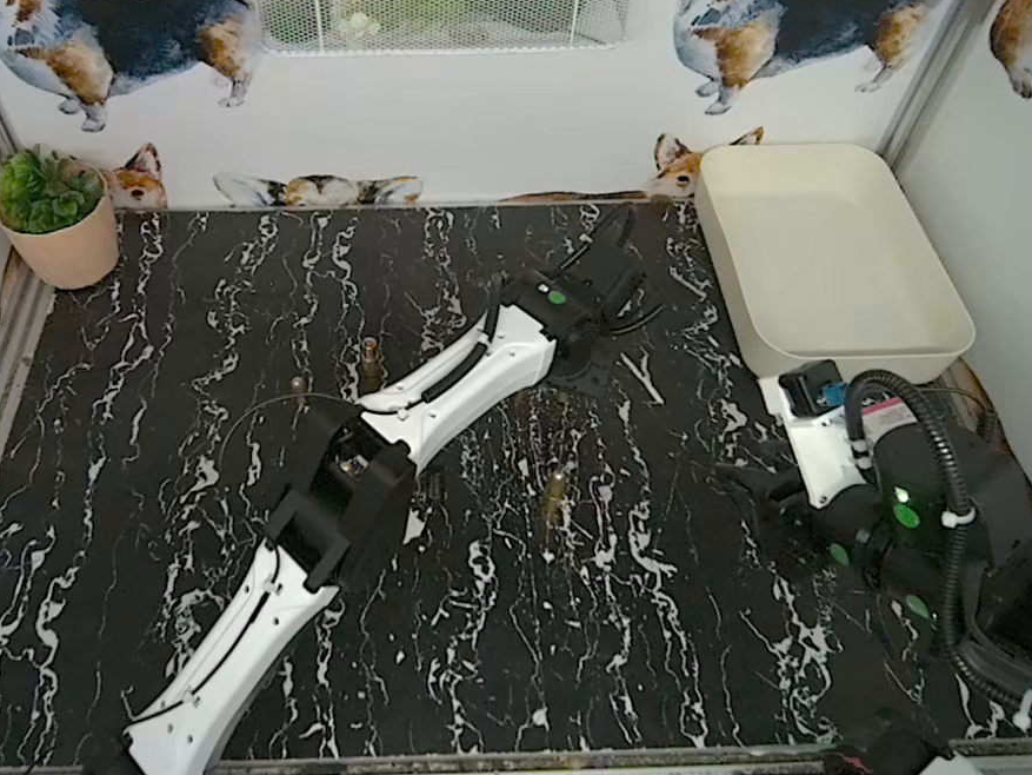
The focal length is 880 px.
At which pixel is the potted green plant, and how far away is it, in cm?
(57, 212), 105.6 cm
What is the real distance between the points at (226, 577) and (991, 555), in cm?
68.3
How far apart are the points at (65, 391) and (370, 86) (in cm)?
53.4
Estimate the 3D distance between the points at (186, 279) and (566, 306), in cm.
60.6
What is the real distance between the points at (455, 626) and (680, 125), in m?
0.710
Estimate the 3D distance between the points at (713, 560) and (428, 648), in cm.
31.1
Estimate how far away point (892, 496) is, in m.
0.504
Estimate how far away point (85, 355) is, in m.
1.087
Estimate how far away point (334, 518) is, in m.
0.646
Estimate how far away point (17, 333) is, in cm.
114.3
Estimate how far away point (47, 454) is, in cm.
100.1
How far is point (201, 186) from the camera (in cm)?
125.7
